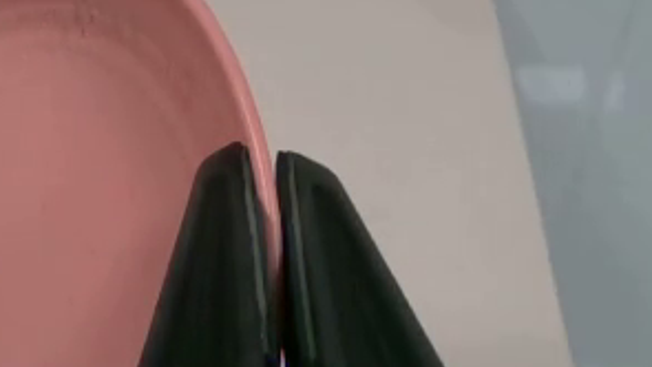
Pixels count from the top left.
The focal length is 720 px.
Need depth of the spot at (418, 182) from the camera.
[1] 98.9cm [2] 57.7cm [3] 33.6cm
2
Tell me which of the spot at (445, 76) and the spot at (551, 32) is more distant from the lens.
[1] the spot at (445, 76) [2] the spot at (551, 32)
2
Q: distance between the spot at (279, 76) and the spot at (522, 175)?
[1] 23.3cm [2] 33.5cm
1
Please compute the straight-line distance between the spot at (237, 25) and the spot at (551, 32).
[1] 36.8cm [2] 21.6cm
1
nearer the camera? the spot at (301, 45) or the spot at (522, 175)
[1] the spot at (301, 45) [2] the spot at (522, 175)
2
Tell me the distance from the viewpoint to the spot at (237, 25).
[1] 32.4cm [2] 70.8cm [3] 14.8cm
2
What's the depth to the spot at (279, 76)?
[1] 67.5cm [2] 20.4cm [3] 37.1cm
1
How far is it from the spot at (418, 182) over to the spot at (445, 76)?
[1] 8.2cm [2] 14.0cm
2
